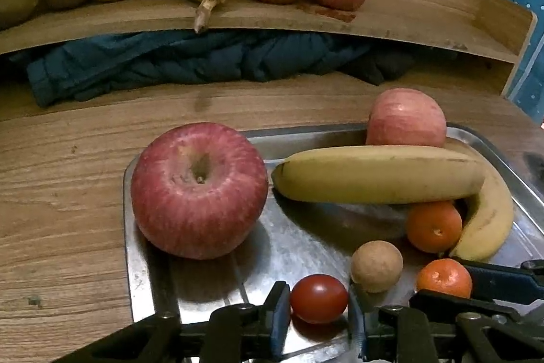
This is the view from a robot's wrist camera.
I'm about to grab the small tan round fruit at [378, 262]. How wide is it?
roughly 3 cm
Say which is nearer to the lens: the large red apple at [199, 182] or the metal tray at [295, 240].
the large red apple
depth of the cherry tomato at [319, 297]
roughly 15 cm
